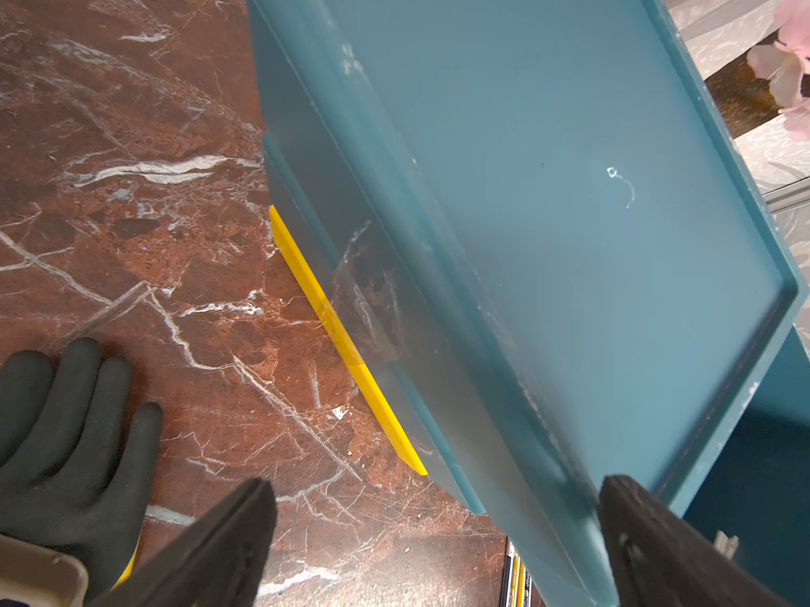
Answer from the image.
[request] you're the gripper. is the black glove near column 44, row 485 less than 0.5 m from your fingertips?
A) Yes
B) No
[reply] A
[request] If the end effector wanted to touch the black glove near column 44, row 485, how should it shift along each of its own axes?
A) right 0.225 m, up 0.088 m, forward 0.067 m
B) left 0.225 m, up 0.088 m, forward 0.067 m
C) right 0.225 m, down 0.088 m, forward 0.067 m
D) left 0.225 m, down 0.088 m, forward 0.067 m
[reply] D
